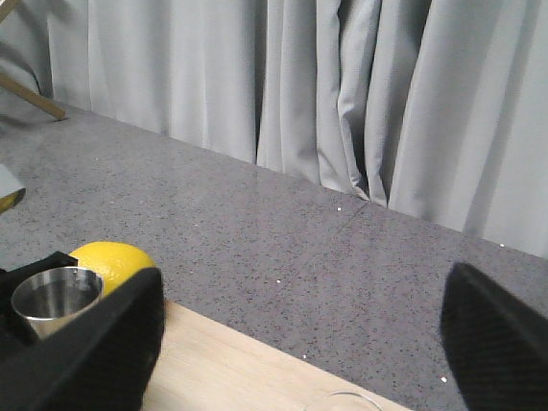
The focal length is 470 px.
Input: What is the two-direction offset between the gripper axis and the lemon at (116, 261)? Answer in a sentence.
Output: Go 6.1 inches left and 5.2 inches down.
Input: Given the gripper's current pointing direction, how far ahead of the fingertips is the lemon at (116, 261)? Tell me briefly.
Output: Roughly 9.3 inches ahead of the tips.
